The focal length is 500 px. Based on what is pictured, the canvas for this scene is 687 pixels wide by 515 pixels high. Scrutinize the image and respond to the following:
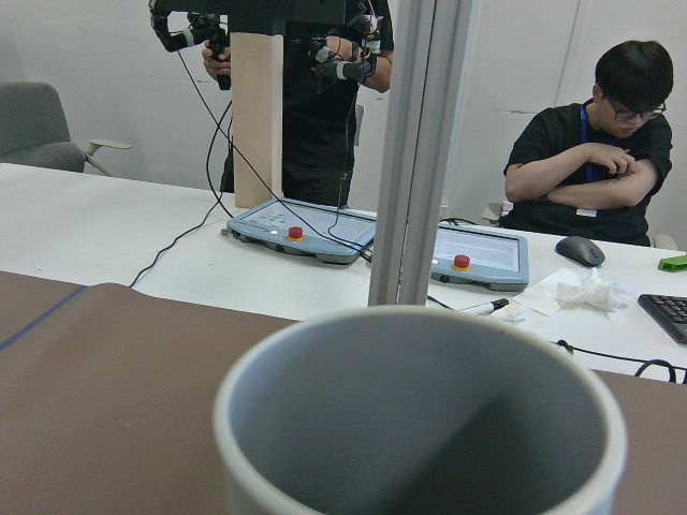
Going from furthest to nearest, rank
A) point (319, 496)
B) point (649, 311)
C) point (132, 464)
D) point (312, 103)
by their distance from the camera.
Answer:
point (312, 103) > point (649, 311) > point (132, 464) > point (319, 496)

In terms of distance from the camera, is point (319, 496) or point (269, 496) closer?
point (269, 496)

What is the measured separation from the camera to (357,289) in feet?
2.90

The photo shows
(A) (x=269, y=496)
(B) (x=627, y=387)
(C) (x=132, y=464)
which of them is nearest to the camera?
(A) (x=269, y=496)

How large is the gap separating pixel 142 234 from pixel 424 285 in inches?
28.94

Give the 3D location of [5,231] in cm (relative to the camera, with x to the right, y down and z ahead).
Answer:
(-69.1, -5.0, 100.9)

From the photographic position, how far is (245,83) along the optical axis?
1.09 metres

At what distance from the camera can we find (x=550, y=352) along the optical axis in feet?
0.39

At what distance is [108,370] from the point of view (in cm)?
49.4

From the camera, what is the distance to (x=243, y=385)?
0.12 meters

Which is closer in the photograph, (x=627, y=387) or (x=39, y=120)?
(x=627, y=387)

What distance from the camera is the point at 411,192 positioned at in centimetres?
47.4

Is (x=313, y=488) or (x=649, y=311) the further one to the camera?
(x=649, y=311)

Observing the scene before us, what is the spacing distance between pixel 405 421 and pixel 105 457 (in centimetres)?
34.7

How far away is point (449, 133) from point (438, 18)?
0.10 meters

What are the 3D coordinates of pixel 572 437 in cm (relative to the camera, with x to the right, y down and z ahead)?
(5.2, 4.2, 11.4)

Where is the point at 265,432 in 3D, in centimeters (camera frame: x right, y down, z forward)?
(-2.0, 4.4, 12.4)

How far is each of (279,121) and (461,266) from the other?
570 mm

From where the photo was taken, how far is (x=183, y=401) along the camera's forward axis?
1.518ft

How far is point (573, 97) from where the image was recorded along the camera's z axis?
216.9 cm

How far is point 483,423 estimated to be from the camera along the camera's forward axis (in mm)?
139

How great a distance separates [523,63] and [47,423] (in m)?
2.23

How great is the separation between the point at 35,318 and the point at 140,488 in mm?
294
